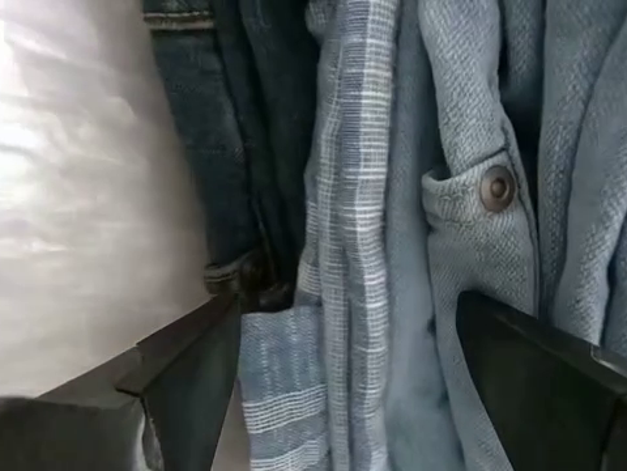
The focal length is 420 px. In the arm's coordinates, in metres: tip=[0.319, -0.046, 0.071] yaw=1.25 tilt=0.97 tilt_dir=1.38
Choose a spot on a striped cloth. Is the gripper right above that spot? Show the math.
Striped cloth: pixel (314, 351)
Going straight down, the gripper lands at: (349, 313)
Offset right in the picture: about -0.004 m
Offset up in the picture: about -0.012 m
Picture right, in the arm's axes = (cos(yaw), sin(yaw)) = (cos(1.25), sin(1.25)) = (0.315, 0.949)
Picture up, in the arm's axes = (-sin(yaw), cos(yaw)) = (-0.949, 0.315)
Move = offset right * picture right + offset up * picture up = -0.004 * (0.315, 0.949) + (-0.012) * (-0.949, 0.315) = (0.010, -0.008) m
New position = tip + move = (0.319, -0.046) + (0.010, -0.008) = (0.329, -0.054) m
Length of the move = sqrt(0.010^2 + (-0.008)^2) = 0.013 m
Lined up (within 0.02 m)? 0.013 < 0.02, so yes
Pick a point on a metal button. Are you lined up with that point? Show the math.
Metal button: pixel (497, 181)
Going straight down, the gripper lands at: (349, 313)
Offset right in the picture: about 0.010 m
Offset up in the picture: about 0.035 m
Picture right, in the arm's axes = (cos(yaw), sin(yaw)) = (cos(1.25), sin(1.25)) = (0.315, 0.949)
Picture up, in the arm's axes = (-sin(yaw), cos(yaw)) = (-0.949, 0.315)
Move = offset right * picture right + offset up * picture up = 0.010 * (0.315, 0.949) + 0.035 * (-0.949, 0.315) = (-0.030, 0.021) m
New position = tip + move = (0.319, -0.046) + (-0.030, 0.021) = (0.289, -0.025) m
Length of the move = sqrt((-0.030)^2 + 0.021^2) = 0.037 m
Lined up (within 0.02 m)? 0.037 >= 0.02, so no
